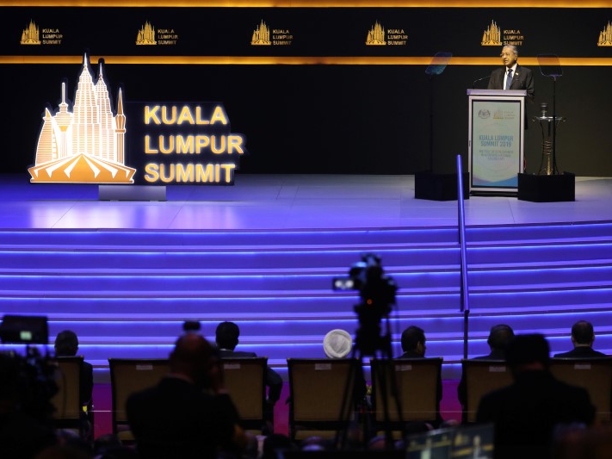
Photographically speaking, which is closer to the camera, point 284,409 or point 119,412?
point 119,412

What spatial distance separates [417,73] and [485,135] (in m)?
5.40

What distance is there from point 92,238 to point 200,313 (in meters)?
2.14

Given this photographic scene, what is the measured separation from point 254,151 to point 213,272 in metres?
11.7

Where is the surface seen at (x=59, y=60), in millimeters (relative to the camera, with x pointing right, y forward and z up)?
(-3385, 29529, 2320)

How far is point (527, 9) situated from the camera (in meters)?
28.8

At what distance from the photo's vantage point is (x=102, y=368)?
16397 mm

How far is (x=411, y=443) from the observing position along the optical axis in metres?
6.53

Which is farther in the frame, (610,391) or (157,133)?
(157,133)

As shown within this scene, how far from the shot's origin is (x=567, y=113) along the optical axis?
2922 cm

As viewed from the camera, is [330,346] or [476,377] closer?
[476,377]

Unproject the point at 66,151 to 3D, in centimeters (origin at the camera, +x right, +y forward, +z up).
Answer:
(-262, 2356, 86)

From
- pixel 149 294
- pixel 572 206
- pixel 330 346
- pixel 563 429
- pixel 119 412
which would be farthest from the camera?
pixel 572 206

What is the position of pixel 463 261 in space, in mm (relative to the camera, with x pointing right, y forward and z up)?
(1241, 16902, -251)

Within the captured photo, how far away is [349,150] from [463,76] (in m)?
1.98

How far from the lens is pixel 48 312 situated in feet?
57.9

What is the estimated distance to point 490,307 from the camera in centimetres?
1782

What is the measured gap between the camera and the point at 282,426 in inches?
561

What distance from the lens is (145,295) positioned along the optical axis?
17.8 meters

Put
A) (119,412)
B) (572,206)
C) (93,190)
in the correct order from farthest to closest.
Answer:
(93,190)
(572,206)
(119,412)

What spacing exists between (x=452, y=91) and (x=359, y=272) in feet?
68.0

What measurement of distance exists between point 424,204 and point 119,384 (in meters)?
11.6

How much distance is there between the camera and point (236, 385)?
11.9 metres
